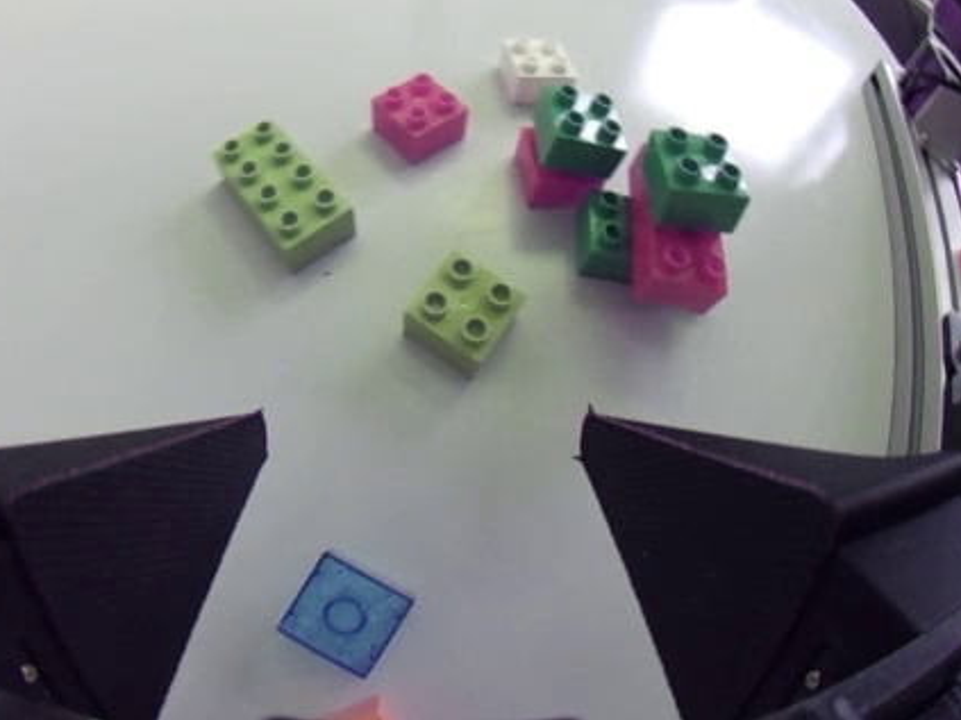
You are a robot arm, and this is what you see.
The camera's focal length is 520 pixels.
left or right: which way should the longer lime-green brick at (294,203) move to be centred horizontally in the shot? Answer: right
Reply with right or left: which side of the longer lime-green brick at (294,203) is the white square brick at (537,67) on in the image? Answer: right
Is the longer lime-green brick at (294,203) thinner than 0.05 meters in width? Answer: Yes
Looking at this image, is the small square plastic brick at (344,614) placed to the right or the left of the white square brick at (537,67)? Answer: left
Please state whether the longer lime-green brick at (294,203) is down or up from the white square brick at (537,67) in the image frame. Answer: down
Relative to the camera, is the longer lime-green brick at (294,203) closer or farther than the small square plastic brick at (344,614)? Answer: farther
